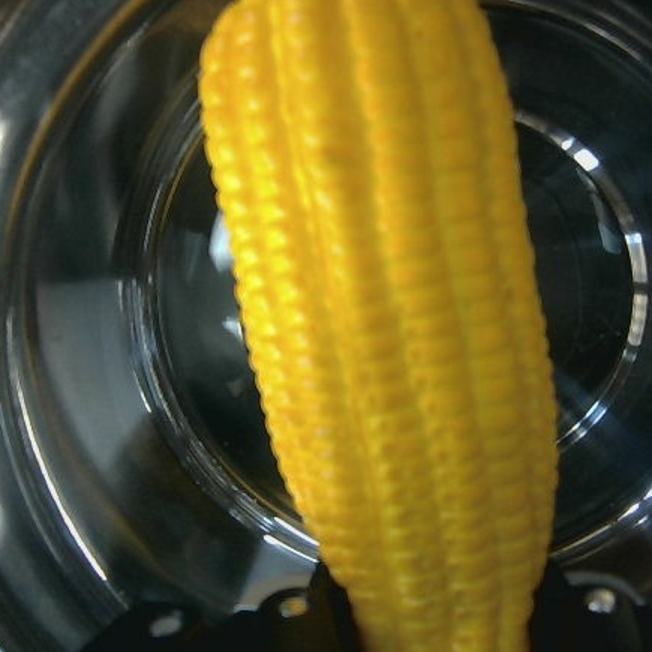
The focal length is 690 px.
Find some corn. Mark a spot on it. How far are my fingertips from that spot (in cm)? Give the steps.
Where the fingertips would meet: at (423, 543), depth ≈ 16.0 cm
Corn: at (357, 111), depth ≈ 9.2 cm
Forward = object depth − fingertip depth = 9.2 − 16.0 = -6.8 cm
Right of the fingertips ≈ -1.4 cm
Down from the fingertips ≈ -8.2 cm
Straight-line distance = √(forward² + right² + down²) = √((-6.8)² + (-1.4)² + (-8.2)²) = 10.7 cm
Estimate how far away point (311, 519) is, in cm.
11.1
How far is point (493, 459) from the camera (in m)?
0.10
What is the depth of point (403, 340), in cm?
10.0
